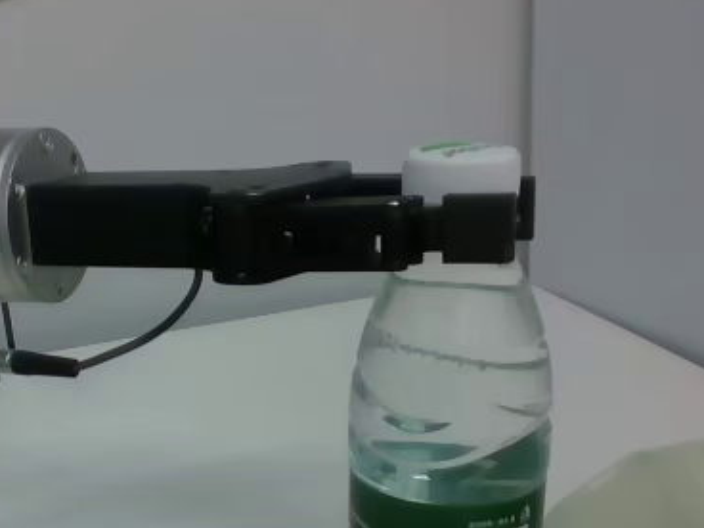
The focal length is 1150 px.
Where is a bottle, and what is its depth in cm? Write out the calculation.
Location: (452, 385)
Opposite edges: (351, 493), (542, 493)
Size in pixels = 542 - 351 = 191 px
True size: about 5.4 cm
Distance = focal length * true size / size in pixels = 1150 * 5.4 / 191 = 32.5 cm
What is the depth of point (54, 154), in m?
0.36
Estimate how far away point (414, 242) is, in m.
0.31
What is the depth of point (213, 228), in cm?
32.0
